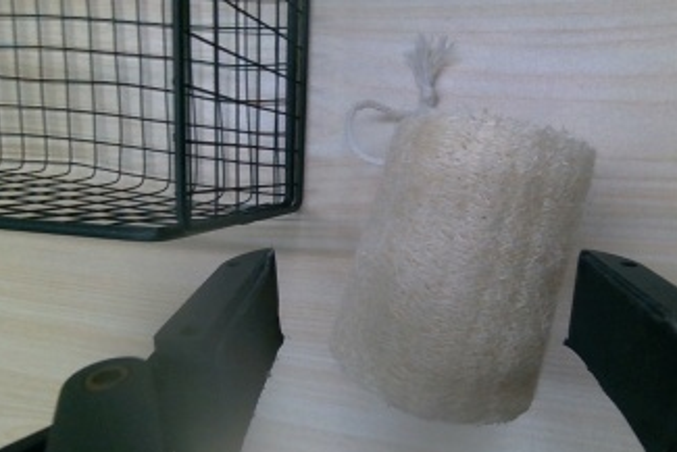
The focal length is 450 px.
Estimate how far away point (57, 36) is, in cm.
19.5
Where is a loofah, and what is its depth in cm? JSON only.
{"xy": [465, 275], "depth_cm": 11.2}
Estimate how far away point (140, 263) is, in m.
0.205
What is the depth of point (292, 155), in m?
0.177
